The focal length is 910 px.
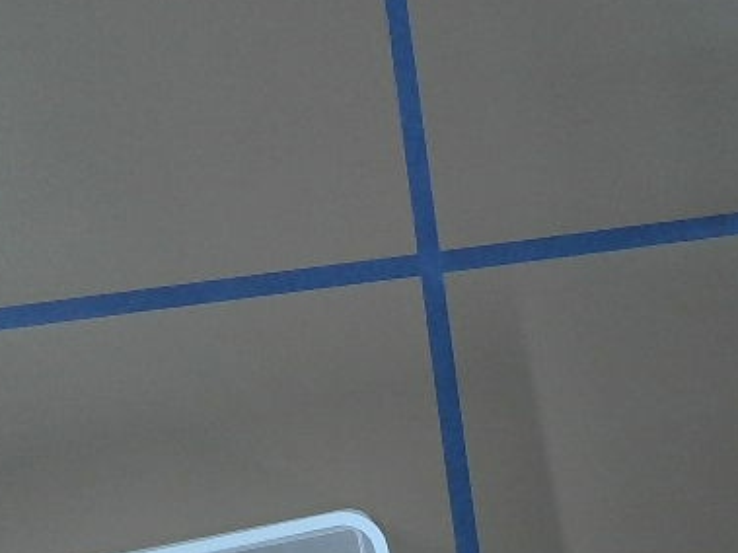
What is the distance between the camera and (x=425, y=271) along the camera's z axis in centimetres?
40.7

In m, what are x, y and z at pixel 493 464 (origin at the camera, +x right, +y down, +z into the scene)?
(0.055, 0.083, 0.392)

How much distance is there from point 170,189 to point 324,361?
4.09 inches

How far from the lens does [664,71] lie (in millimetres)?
415

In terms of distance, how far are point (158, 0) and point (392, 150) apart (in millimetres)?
127

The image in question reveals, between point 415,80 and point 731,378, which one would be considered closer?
point 731,378

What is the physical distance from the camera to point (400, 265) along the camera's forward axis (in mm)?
407

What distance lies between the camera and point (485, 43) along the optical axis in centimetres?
42.1

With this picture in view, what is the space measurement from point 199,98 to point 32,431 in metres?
0.17

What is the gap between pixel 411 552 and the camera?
0.39 m

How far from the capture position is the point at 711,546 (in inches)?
15.09

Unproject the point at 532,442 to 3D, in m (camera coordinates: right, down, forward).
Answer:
(0.072, 0.073, 0.393)

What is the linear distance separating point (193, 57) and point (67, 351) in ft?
0.47

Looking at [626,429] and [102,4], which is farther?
[102,4]

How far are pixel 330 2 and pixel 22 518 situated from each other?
26.9cm

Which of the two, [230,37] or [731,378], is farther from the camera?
[230,37]

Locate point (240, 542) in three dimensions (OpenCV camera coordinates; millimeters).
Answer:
(-56, 116, 389)

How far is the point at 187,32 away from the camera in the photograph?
427 mm

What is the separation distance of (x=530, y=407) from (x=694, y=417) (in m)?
0.07

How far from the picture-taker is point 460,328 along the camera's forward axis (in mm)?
402

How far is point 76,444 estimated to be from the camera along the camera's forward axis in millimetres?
401
